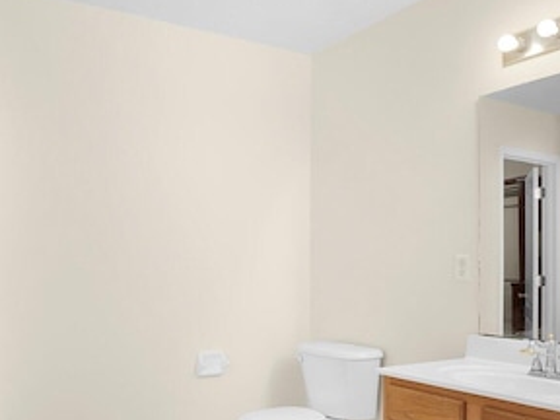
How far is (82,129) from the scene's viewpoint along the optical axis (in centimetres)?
292

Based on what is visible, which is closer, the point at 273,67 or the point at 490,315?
the point at 490,315

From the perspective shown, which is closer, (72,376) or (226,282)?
(72,376)

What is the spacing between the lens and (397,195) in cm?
318

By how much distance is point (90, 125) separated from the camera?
2.95 metres

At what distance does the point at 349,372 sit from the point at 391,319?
0.35 metres

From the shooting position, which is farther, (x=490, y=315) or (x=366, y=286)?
(x=366, y=286)

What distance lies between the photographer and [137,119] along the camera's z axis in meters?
3.11

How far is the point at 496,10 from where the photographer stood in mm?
2820

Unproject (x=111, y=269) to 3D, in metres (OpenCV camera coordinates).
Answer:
(-0.87, 0.31, 2.95)

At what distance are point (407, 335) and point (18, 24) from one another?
2418mm

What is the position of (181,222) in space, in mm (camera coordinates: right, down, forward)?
(-547, 75, 3219)

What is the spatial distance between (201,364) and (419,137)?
1.63 metres

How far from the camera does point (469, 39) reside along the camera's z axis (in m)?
2.92

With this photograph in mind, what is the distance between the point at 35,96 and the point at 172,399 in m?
1.70

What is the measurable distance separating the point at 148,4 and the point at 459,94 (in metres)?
1.55

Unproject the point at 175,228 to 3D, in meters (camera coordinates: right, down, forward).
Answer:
(-0.58, 0.11, 3.20)

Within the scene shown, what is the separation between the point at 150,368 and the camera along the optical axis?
3031mm

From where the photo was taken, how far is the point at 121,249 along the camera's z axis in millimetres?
2996

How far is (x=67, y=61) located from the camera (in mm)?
2906

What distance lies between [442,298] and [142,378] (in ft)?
5.06
